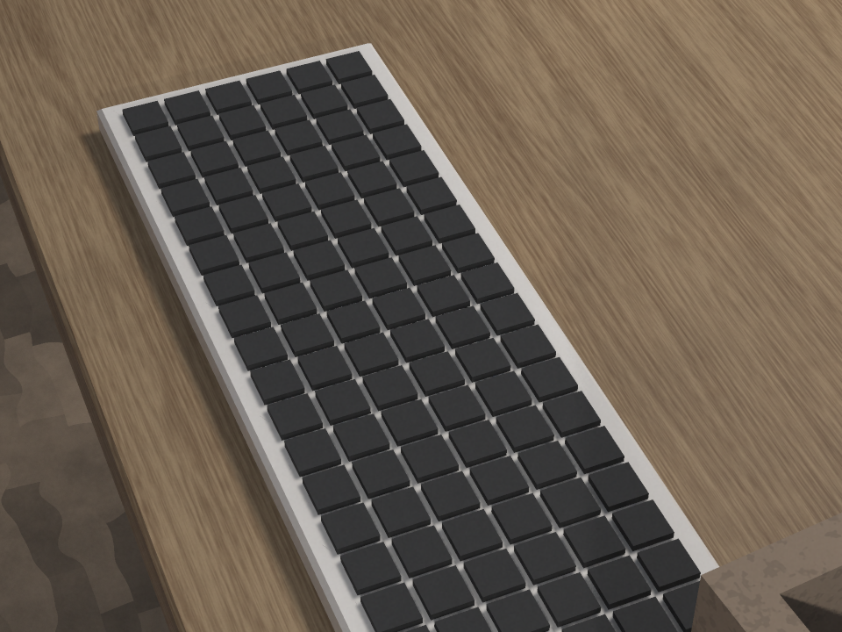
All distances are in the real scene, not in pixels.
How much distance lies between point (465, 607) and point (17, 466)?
1.27 metres

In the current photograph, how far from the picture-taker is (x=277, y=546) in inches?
26.44

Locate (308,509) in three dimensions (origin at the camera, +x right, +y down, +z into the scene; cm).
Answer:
(-4.0, 6.8, 66.6)

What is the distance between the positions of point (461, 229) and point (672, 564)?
18.5 cm

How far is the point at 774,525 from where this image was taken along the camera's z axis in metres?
0.68

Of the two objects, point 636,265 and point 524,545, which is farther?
point 636,265

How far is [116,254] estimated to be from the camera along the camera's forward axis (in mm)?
781

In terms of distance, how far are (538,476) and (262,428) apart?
0.10 metres

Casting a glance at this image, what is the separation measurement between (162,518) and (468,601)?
0.12 meters

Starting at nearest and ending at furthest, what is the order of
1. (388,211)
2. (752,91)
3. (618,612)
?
1. (618,612)
2. (388,211)
3. (752,91)

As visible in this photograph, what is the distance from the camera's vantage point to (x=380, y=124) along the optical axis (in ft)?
2.67

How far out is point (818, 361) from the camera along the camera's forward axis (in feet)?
2.42

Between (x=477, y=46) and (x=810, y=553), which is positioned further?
(x=477, y=46)

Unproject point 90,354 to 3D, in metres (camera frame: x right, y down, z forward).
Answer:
(-0.130, 0.015, 0.739)

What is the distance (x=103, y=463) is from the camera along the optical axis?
72.60 inches

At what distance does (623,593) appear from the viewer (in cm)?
63.6

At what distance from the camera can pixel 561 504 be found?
2.178 ft
